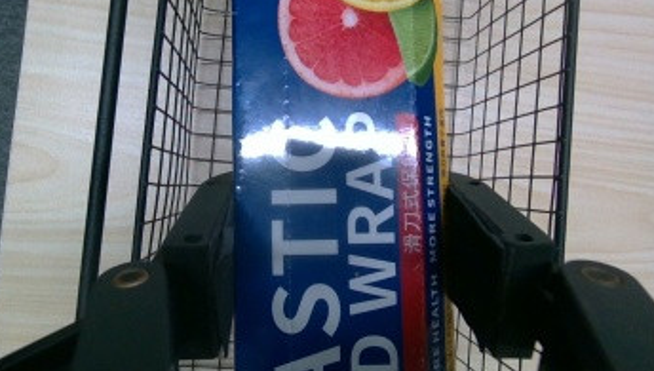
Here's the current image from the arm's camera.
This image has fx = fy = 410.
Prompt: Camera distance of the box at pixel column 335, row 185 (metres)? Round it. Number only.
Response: 0.09

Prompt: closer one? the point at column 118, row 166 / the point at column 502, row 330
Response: point at column 502, row 330

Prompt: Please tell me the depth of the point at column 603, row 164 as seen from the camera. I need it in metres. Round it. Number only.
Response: 0.25

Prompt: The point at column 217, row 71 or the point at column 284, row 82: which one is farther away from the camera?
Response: point at column 217, row 71

